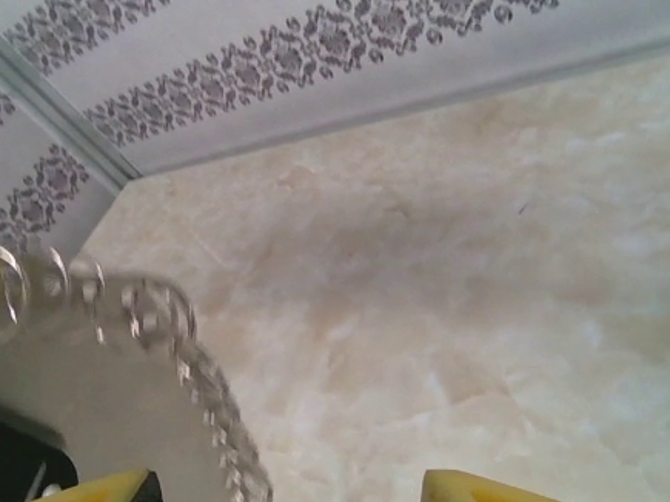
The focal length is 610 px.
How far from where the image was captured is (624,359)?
29.4 cm

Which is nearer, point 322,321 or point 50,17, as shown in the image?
point 322,321

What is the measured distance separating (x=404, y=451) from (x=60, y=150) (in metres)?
0.70

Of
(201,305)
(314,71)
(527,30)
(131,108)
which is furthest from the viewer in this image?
(131,108)

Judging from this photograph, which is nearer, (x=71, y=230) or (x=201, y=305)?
(x=201, y=305)

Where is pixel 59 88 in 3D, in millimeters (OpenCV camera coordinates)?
(-370, -218, 790)

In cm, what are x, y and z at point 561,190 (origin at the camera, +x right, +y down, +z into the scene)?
(13.8, -3.7, 38.5)

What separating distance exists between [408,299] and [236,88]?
0.37 m

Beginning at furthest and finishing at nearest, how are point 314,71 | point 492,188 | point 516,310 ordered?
point 314,71
point 492,188
point 516,310

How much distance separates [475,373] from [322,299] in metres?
0.14

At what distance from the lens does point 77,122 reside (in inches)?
32.39

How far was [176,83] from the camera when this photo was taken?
0.69m

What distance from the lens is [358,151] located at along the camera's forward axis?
0.55 m

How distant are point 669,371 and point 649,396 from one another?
0.048ft

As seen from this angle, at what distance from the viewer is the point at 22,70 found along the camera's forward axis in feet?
2.52

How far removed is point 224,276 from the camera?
542 millimetres

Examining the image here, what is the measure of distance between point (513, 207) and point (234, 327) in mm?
230

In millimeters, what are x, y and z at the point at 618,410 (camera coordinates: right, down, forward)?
(127, 72, 280)

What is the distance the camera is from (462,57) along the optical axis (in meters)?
0.52

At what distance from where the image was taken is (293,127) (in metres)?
0.67

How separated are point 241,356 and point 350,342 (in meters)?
0.10

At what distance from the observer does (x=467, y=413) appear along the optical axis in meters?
0.32

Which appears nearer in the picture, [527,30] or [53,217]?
[527,30]
